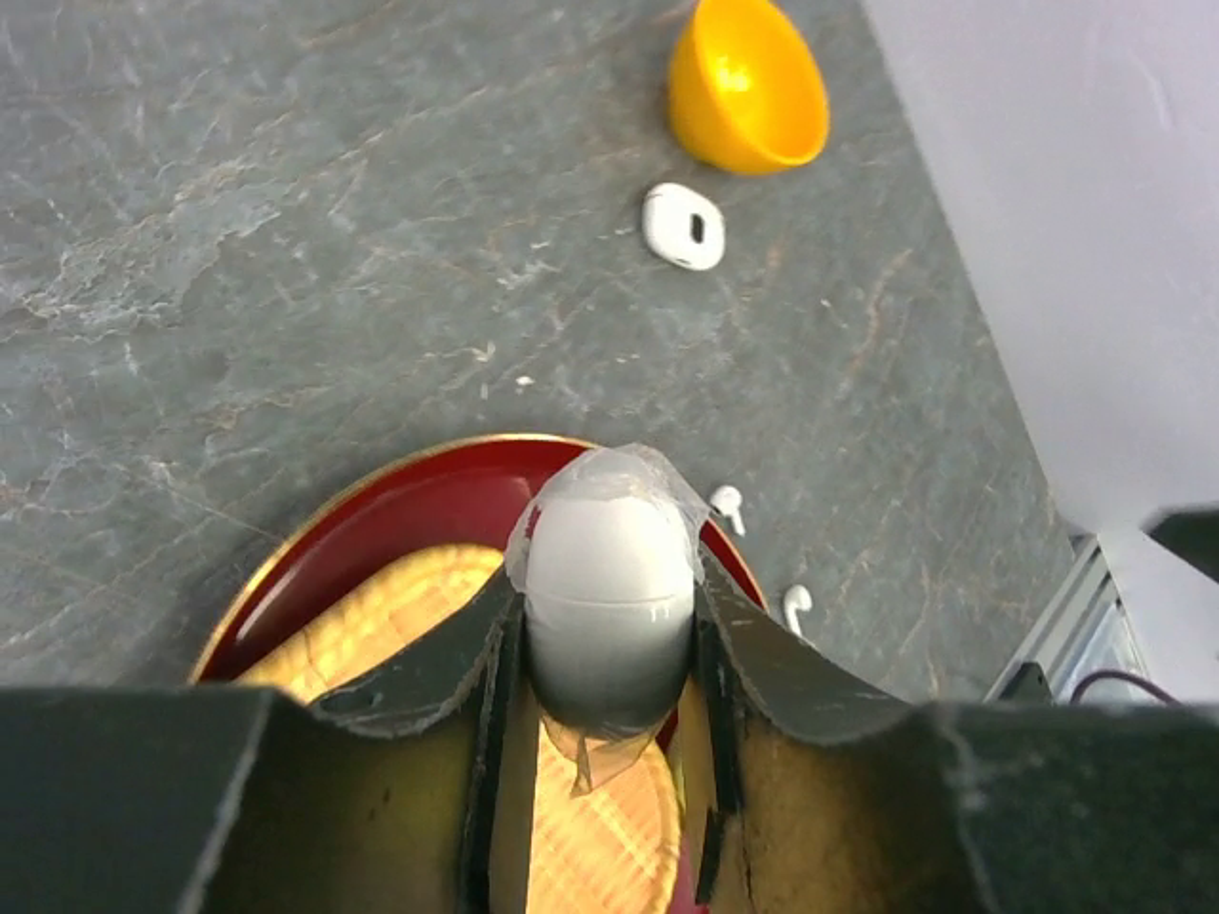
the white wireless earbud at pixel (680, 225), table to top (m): 0.025
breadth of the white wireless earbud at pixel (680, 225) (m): 0.055
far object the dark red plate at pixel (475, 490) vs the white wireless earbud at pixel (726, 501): white wireless earbud
